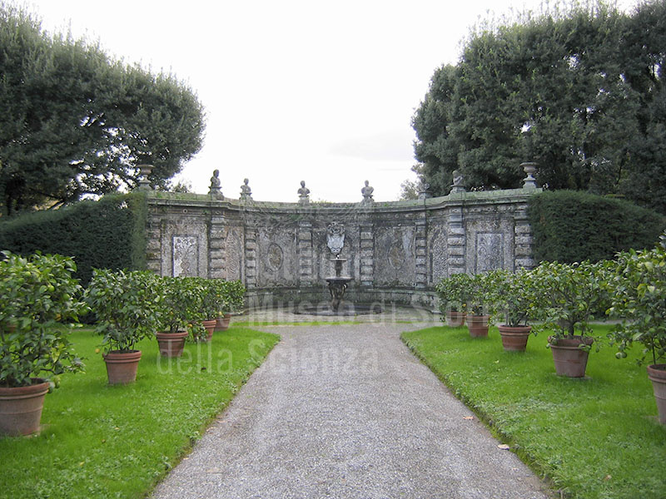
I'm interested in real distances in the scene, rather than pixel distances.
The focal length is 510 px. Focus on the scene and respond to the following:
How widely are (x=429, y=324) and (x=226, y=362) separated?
24.2 feet

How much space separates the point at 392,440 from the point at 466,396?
2149 millimetres

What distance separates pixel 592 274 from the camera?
25.3ft

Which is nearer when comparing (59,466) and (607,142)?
(59,466)

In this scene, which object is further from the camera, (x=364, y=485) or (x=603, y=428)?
(x=603, y=428)

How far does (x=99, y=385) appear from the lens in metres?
7.43

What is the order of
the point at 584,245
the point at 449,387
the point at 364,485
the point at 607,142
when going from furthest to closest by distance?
1. the point at 607,142
2. the point at 584,245
3. the point at 449,387
4. the point at 364,485

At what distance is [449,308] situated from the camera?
13.6 meters

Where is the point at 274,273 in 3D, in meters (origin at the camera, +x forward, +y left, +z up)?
(20.64, 2.38, -0.96)

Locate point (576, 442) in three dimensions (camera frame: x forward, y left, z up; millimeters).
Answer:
(5164, -2473, -1958)

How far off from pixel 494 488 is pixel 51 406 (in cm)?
520

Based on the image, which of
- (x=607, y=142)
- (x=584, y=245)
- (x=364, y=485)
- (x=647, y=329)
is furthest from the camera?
(x=607, y=142)

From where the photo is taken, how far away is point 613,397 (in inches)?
256

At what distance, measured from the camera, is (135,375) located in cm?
762

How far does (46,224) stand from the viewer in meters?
15.0

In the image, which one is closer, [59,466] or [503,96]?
[59,466]

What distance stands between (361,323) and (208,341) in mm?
5718

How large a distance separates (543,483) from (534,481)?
8 cm

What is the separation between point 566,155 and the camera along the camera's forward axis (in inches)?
749

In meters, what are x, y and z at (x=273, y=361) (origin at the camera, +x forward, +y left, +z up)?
(10.18, 1.19, -2.24)

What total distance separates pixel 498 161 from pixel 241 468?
1828 cm

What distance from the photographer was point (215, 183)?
18.2 metres

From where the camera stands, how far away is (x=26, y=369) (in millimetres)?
5176
